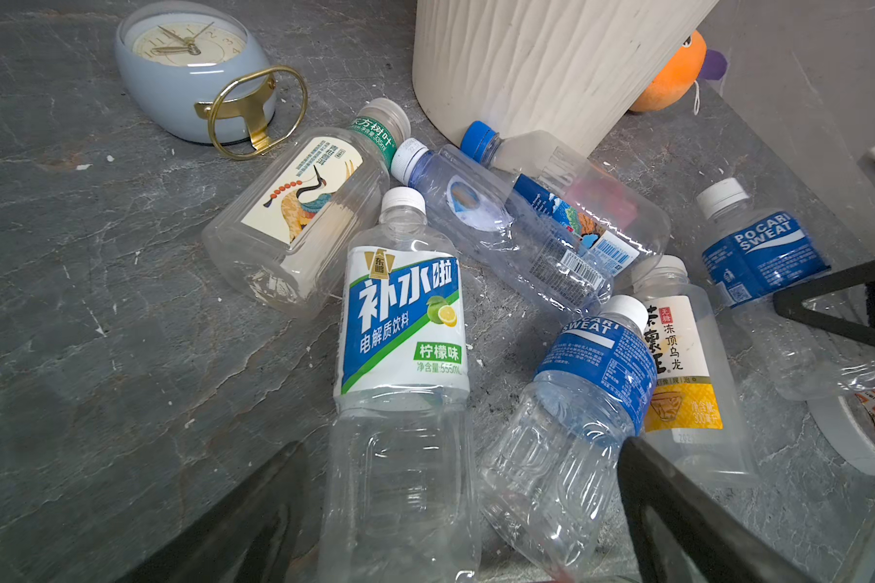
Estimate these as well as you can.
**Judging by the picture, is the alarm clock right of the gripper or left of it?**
Left

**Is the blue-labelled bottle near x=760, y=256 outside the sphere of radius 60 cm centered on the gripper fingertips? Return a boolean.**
False

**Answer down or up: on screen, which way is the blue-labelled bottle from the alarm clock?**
Down

